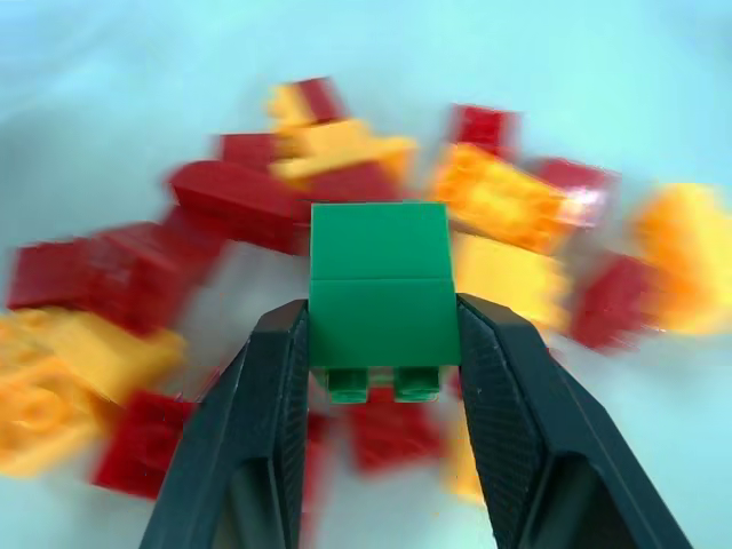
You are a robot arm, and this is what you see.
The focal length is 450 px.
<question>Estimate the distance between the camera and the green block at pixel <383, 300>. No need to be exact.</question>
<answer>4 inches.</answer>
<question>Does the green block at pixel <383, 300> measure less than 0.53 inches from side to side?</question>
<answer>No.</answer>
